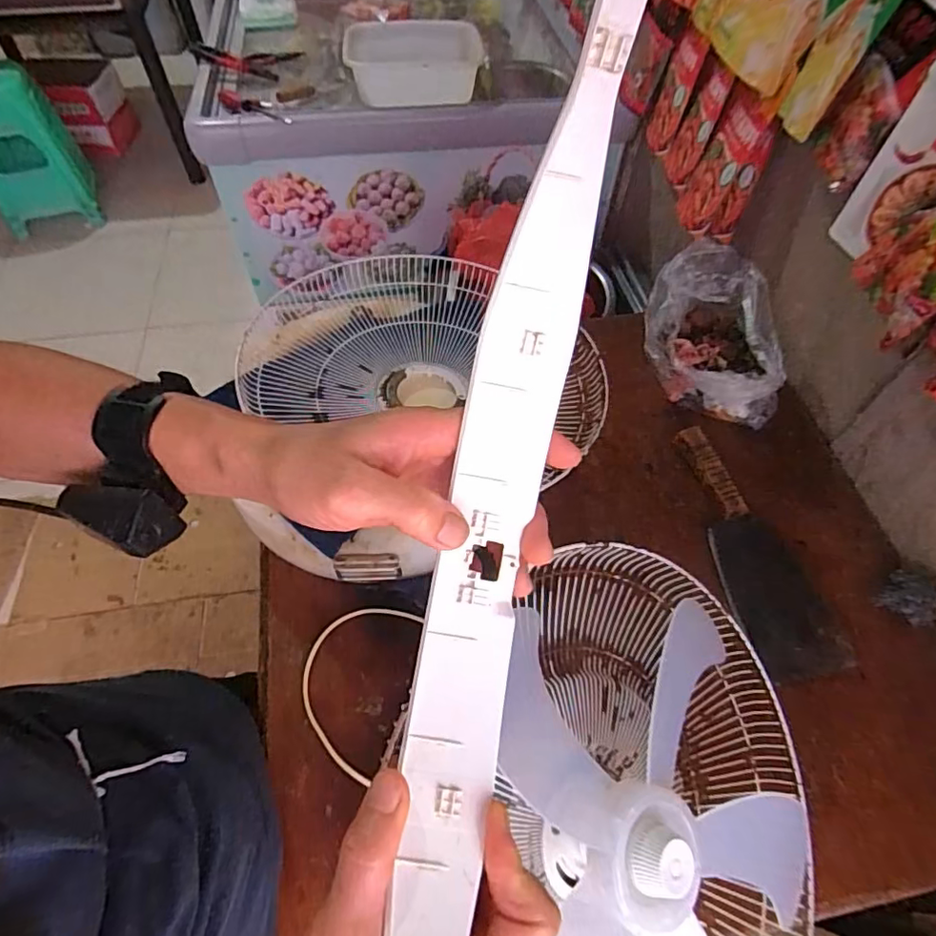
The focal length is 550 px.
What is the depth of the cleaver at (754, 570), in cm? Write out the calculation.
Opposite edges: (678, 432), (825, 675)
Real size ≈ 36.8 cm
Apparent size = √((825 - 678)² + (675 - 432)²) = 284 px
Depth = focal length · real size / apparent size = 550 · 36.8 / 284 = 71.3 cm
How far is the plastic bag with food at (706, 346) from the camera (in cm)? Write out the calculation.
Opposite edges: (718, 243), (718, 418)
Real size ≈ 27.0 cm
Apparent size = 418 - 243 = 175 px
Depth = focal length · real size / apparent size = 550 · 27.0 / 175 = 84.9 cm
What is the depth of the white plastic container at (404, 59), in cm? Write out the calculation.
Opposite edges: (342, 61), (484, 56)
Real size ≈ 32.1 cm
Apparent size = √((484 - 342)² + (61 - 56)²) = 142 px
Depth = focal length · real size / apparent size = 550 · 32.1 / 142 = 124.3 cm
